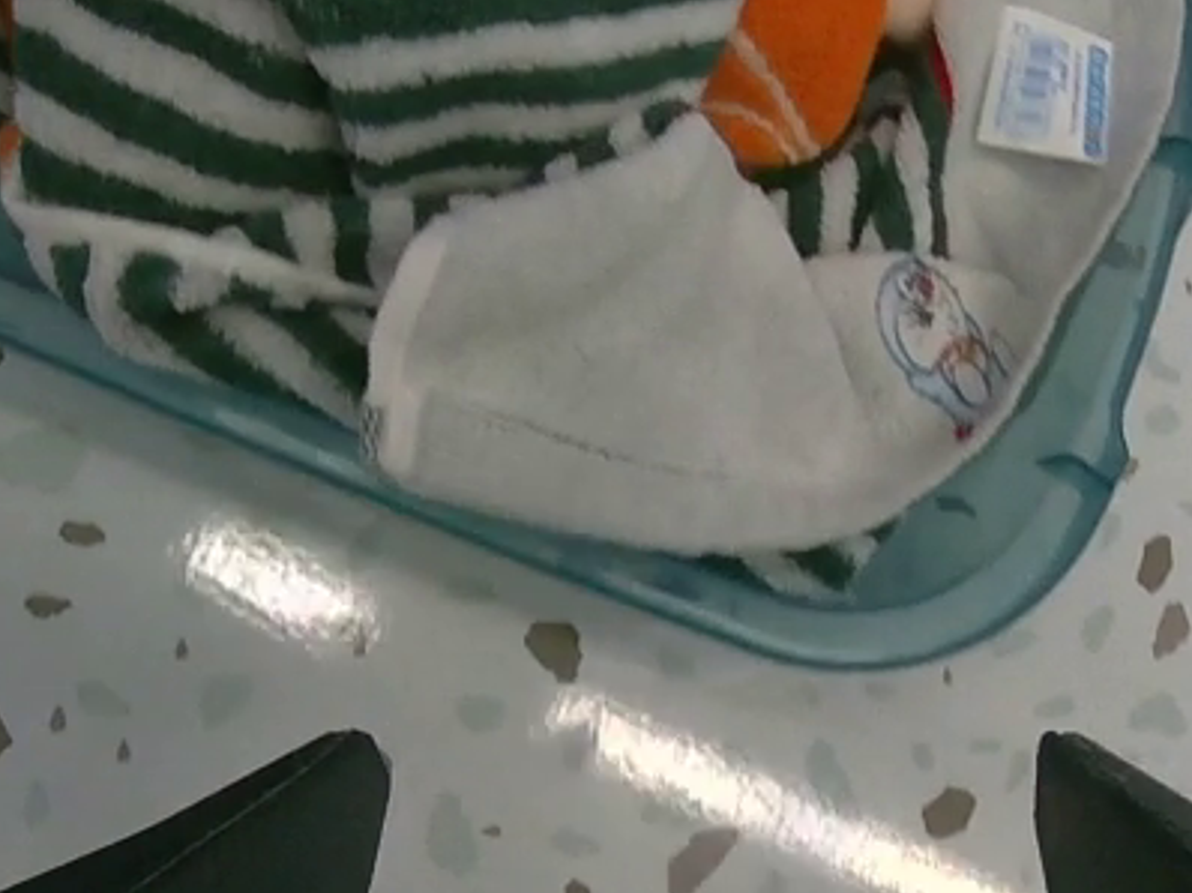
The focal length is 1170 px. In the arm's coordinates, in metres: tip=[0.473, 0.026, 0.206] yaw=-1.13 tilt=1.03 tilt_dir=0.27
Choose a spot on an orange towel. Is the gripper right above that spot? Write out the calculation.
Orange towel: pixel (786, 85)
Going straight down, the gripper lands at: (543, 758)
Offset right in the image ~ 0.040 m
Offset up in the image ~ 0.155 m
Image right, in the arm's axes = (cos(yaw), sin(yaw)) = (cos(-1.13), sin(-1.13)) = (0.427, -0.904)
Image up, in the arm's axes = (-sin(yaw), cos(yaw)) = (0.904, 0.427)
Move = offset right * image right + offset up * image up = 0.040 * (0.427, -0.904) + 0.155 * (0.904, 0.427) = (0.157, 0.030) m
Goal = tip + move = (0.473, 0.026) + (0.157, 0.030) = (0.630, 0.056) m
Distance to move = sqrt(0.157**2 + 0.030**2) = 0.160 m
Lined up (within 0.02 m)? 0.160 >= 0.02, so no
